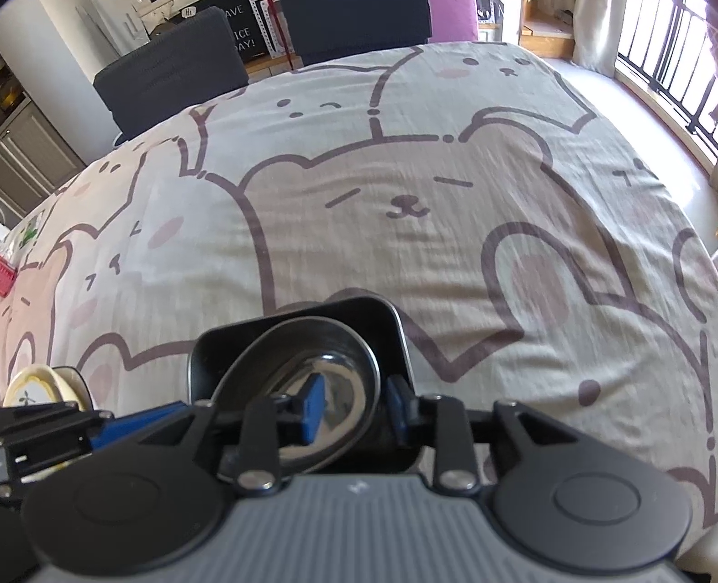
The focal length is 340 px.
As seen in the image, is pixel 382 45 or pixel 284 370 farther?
pixel 382 45

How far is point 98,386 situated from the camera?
25.7 centimetres

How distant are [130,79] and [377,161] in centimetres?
79.0

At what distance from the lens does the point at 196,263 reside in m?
0.30

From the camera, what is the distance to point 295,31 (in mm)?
718

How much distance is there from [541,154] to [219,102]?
0.45 meters

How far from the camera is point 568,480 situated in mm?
48

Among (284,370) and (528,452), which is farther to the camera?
(284,370)

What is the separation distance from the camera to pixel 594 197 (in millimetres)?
265

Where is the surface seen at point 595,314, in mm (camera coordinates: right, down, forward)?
(185, 16, 218)

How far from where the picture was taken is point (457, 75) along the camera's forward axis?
38.4cm

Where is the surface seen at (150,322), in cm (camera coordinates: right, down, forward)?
(-19.9, 2.8, 28.0)

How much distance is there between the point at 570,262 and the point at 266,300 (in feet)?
0.83

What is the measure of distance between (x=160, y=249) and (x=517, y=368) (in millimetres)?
355

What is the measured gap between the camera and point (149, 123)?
0.73 m

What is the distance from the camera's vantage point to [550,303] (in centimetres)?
23.0

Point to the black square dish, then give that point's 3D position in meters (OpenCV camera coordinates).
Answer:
[384, 323], at (0.014, 0.017, 0.181)
